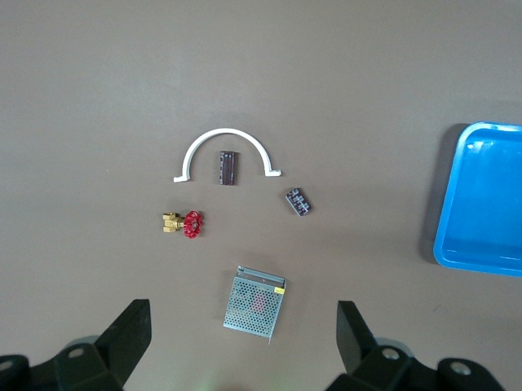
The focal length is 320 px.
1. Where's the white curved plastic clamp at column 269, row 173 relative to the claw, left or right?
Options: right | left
right
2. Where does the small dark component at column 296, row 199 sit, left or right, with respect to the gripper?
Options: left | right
right
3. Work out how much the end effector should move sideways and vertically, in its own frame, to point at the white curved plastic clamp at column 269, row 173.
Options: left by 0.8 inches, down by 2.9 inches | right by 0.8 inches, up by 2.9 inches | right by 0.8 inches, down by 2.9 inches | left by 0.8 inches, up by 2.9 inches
right by 0.8 inches, up by 2.9 inches
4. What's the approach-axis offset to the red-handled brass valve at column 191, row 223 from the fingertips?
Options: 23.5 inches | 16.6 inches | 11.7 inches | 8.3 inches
16.6 inches
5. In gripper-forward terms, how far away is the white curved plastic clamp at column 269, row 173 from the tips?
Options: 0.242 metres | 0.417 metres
0.417 metres
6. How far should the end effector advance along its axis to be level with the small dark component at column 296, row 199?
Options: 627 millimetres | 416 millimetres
416 millimetres
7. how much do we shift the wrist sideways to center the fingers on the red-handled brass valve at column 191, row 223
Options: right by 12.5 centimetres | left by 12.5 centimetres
left by 12.5 centimetres
